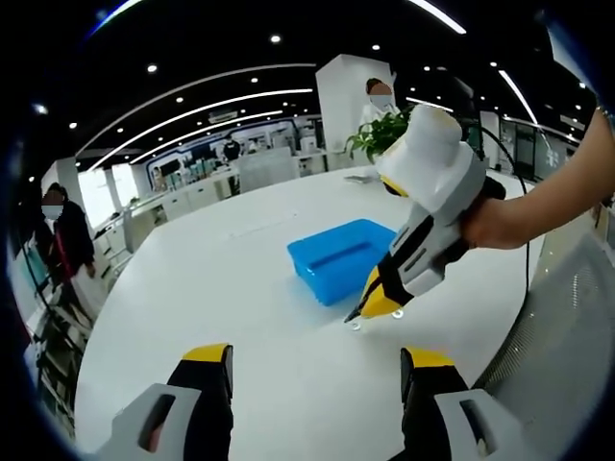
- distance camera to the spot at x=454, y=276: 28.8 centimetres
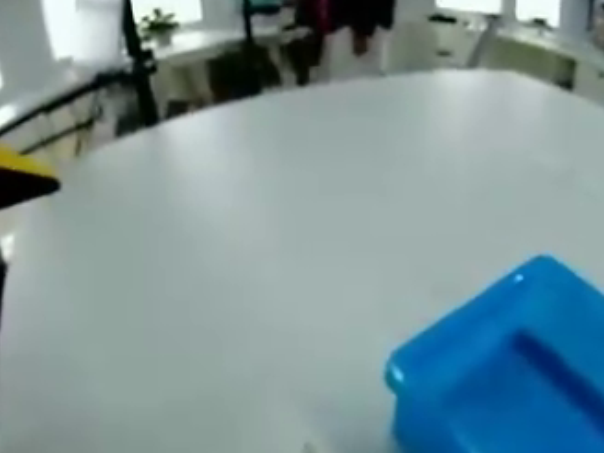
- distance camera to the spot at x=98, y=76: 55.5 centimetres
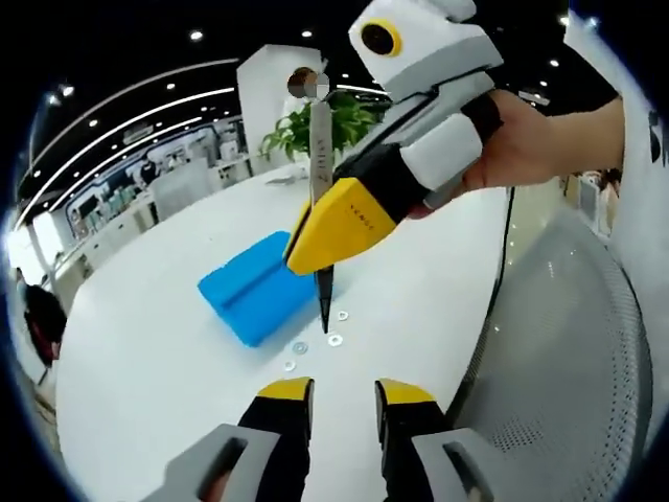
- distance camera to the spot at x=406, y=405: 8.1 centimetres
